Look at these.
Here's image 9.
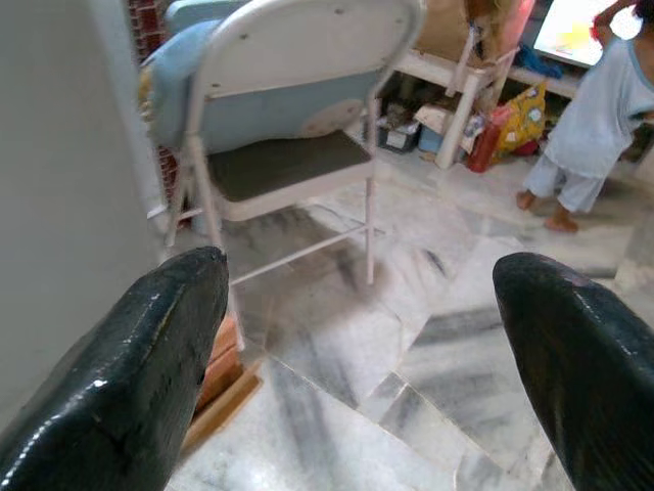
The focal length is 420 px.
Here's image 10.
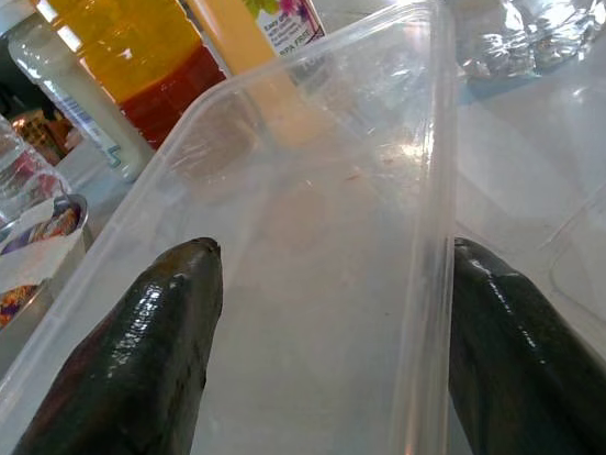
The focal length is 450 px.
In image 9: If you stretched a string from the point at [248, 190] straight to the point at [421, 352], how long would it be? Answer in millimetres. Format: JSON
{"value_mm": 566}

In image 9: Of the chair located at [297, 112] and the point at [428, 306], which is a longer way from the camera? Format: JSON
{"value": "point at [428, 306]"}

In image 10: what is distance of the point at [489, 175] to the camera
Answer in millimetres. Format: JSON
{"value_mm": 145}

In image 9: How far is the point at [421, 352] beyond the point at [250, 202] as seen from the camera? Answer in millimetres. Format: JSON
{"value_mm": 229}

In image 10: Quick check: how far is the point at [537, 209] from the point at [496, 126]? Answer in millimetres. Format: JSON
{"value_mm": 46}

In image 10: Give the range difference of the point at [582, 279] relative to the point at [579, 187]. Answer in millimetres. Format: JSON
{"value_mm": -25}

